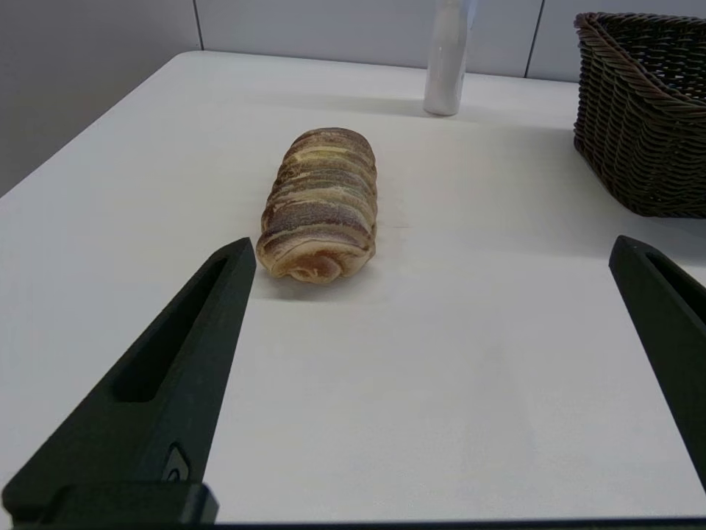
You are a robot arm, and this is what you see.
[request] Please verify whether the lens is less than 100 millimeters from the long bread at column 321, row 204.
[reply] no
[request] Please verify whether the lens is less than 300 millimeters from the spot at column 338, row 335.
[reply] yes
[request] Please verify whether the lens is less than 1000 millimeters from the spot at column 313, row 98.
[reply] yes
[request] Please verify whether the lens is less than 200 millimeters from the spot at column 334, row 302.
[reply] no
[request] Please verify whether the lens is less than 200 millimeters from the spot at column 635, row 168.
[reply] no
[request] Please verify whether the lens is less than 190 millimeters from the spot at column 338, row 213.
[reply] no
